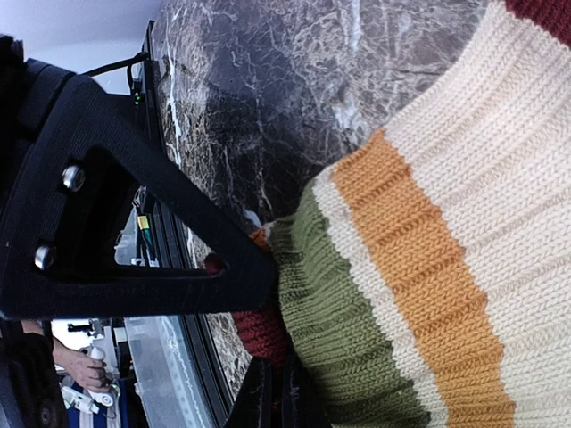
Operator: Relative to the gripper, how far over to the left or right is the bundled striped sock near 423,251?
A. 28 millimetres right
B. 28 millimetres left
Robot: A
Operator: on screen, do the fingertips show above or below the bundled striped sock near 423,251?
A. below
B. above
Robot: A
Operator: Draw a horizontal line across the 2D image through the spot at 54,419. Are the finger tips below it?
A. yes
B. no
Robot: B
